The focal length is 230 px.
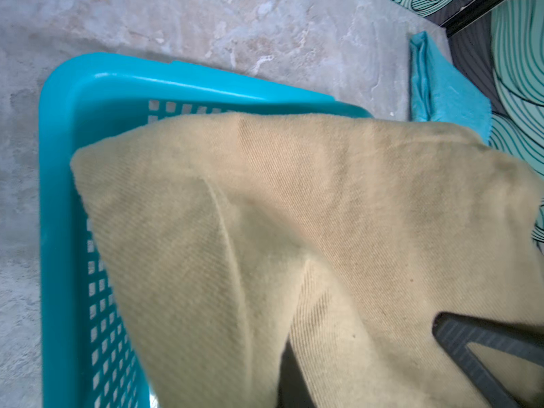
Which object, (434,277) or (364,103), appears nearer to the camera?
(434,277)

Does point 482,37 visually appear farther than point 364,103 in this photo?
Yes

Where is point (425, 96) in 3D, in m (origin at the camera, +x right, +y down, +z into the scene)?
(0.295, -0.195, 0.473)

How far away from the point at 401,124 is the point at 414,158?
0.031 m

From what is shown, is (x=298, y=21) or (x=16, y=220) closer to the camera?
(x=16, y=220)

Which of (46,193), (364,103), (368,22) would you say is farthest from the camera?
(368,22)

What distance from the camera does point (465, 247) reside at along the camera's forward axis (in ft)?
0.539

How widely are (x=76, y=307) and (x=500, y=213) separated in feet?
0.870

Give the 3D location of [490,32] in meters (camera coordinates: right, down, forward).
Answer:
(0.541, -0.400, 0.624)

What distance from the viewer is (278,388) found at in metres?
0.062

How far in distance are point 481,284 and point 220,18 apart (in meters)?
0.359

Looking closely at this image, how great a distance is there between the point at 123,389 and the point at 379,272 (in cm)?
18.3

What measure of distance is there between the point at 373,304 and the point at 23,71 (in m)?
0.317

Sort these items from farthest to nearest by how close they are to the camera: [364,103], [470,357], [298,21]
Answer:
[364,103] > [298,21] > [470,357]

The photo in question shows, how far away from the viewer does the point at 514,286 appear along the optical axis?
15.6 cm

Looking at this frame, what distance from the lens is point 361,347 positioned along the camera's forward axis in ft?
0.400

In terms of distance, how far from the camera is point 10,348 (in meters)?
0.145

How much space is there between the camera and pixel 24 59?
17.4 centimetres

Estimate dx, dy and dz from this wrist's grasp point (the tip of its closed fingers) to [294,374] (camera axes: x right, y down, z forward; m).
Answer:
(0.014, -0.008, -0.032)

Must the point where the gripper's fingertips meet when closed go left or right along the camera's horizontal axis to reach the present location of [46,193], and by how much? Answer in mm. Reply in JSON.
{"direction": "left", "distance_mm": 106}

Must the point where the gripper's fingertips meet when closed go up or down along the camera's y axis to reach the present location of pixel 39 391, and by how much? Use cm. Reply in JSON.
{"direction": "down", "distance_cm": 7.7}

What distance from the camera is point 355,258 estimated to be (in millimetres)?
155

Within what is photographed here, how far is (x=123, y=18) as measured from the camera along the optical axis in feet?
0.739

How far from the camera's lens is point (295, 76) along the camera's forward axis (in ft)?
1.112

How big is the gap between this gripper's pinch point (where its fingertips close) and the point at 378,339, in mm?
91

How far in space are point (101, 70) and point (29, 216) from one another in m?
0.126

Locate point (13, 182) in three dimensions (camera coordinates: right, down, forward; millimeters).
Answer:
(-200, -16, 159)
